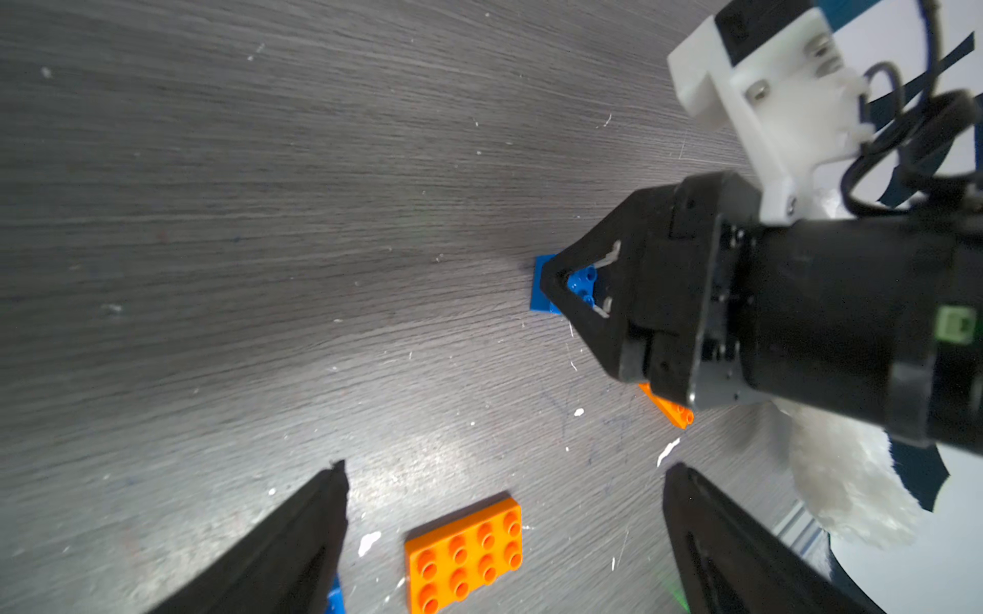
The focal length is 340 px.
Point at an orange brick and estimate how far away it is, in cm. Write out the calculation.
Location: (466, 553)
Opposite edges: (408, 582), (521, 533)
Size in pixels = sqrt((521 - 408)^2 + (582 - 533)^2) = 123 px
Real size: about 6.1 cm
Distance = focal length * real size / size in pixels = 340 * 6.1 / 123 = 16.9 cm
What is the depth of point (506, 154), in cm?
19.7
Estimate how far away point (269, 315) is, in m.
0.14
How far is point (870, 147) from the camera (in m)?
0.10
